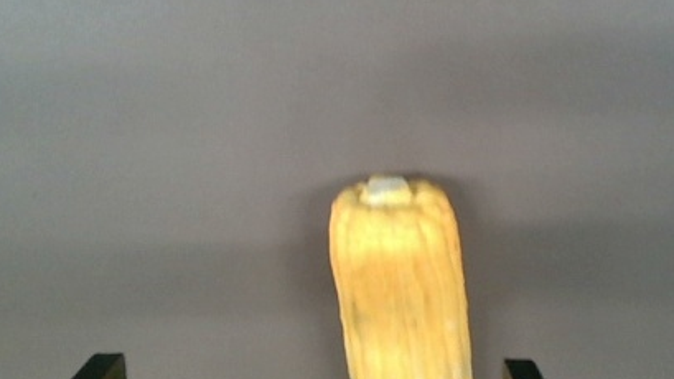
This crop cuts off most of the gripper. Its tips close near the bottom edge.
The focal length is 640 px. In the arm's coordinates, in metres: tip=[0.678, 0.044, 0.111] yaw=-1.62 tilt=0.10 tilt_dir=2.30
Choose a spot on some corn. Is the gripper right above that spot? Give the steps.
Corn: at (393, 228)
Spot straight below the gripper: (344, 266)
Offset right in the image ≈ 0.018 m
Offset up in the image ≈ 0.016 m
Image right, in the arm's axes = (cos(yaw), sin(yaw)) = (cos(-1.62), sin(-1.62)) = (-0.049, -0.999)
Image up, in the arm's axes = (-sin(yaw), cos(yaw)) = (0.999, -0.049)
Move = offset right × image right + offset up × image up = 0.018 × (-0.049, -0.999) + 0.016 × (0.999, -0.049) = (0.015, -0.019) m
Goal = tip + move = (0.678, 0.044) + (0.015, -0.019) = (0.693, 0.025) m
Distance to move = √(0.015² + (-0.019)²) = 0.024 m
Lined up (within 0.02 m)? 0.024 ≥ 0.02, so no
